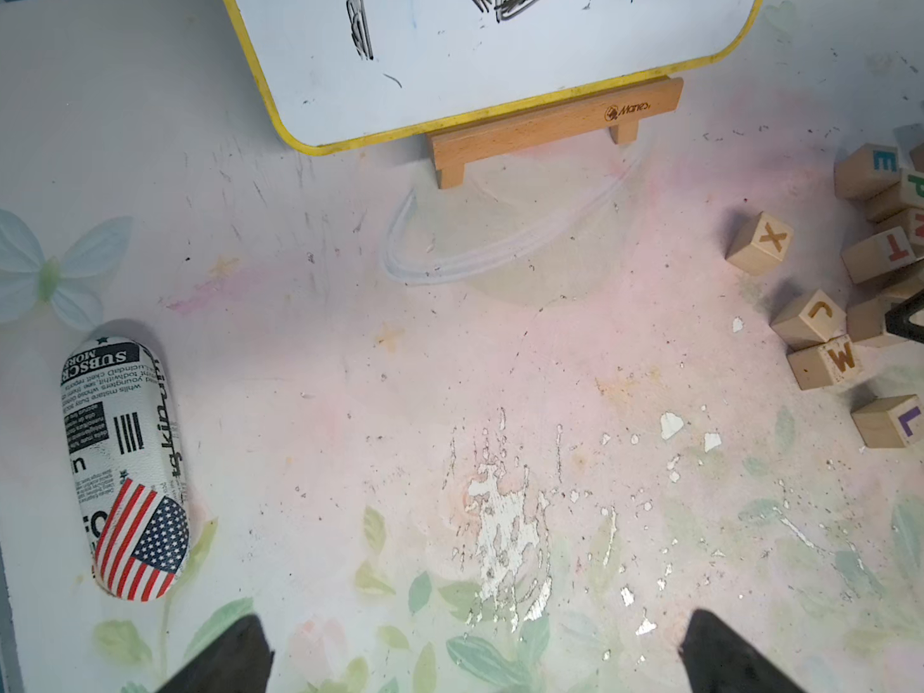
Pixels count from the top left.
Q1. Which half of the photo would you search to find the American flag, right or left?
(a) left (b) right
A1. (a)

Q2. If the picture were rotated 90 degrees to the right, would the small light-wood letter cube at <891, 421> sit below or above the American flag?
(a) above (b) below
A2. (b)

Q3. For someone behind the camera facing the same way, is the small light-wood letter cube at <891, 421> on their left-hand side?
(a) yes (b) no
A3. (b)

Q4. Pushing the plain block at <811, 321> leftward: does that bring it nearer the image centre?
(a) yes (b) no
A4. (a)

